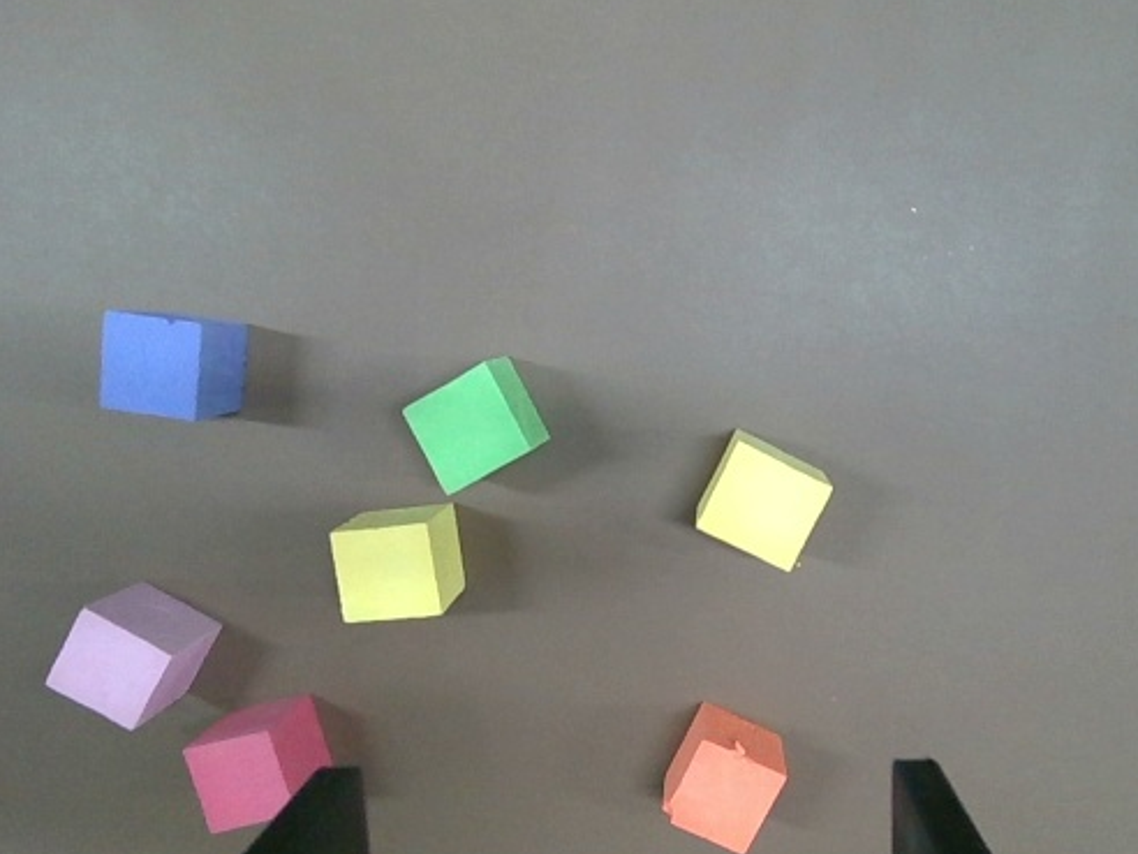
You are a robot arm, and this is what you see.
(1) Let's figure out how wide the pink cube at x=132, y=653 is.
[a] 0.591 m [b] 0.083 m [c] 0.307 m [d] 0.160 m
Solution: [b] 0.083 m
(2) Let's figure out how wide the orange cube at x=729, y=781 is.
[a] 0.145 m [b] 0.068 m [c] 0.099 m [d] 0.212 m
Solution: [b] 0.068 m
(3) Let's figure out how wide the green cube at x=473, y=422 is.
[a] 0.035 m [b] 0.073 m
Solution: [b] 0.073 m
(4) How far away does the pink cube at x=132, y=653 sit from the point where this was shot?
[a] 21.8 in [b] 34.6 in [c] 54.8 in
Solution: [a] 21.8 in
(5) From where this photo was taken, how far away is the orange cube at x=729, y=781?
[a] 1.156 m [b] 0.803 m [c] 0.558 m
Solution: [c] 0.558 m
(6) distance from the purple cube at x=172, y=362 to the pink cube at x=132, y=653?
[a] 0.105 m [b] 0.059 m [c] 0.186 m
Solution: [c] 0.186 m
